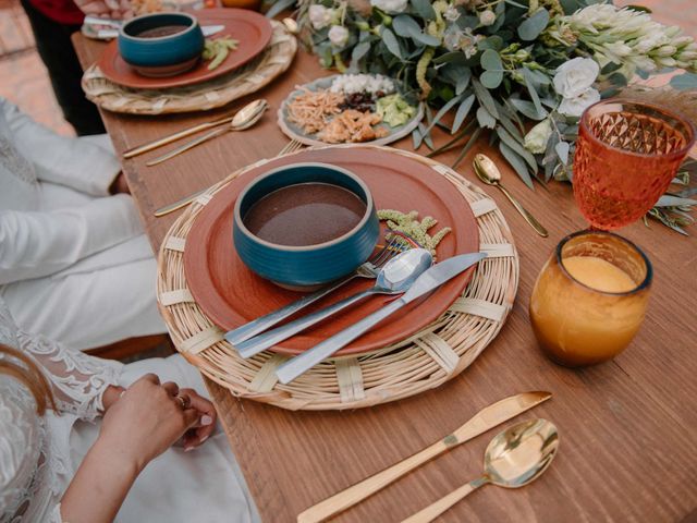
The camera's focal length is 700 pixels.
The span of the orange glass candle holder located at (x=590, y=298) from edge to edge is 9.0 centimeters.
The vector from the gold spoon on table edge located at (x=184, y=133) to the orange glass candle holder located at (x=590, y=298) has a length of 57.6 centimeters.
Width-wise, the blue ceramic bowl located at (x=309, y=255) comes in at 12.1 centimeters.
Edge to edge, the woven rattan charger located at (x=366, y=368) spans 28.4 centimeters.
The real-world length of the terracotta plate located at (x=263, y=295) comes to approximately 27.1 centimeters.
